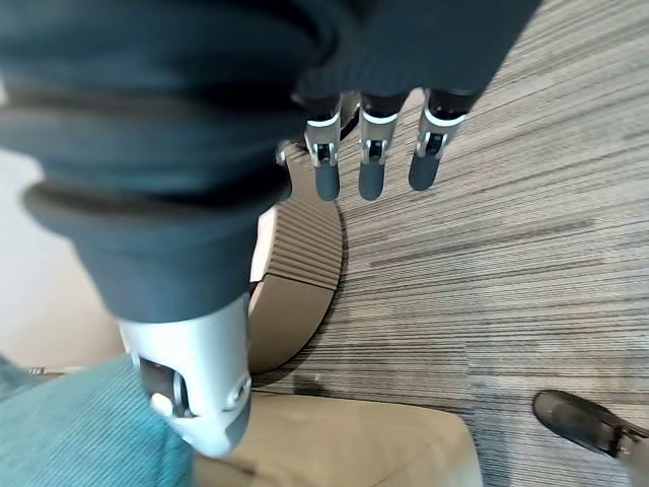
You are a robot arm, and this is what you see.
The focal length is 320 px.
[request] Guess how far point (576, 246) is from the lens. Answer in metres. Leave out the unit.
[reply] 0.536
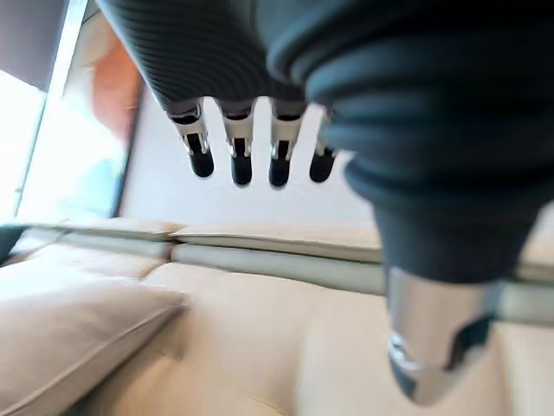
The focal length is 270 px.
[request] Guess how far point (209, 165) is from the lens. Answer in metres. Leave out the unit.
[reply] 0.177
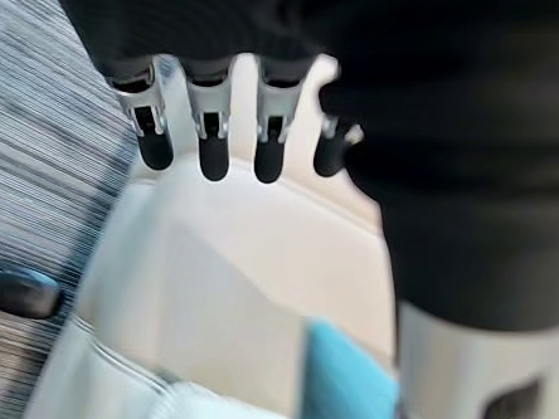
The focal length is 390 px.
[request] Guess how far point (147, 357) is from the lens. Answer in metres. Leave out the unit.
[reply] 0.303
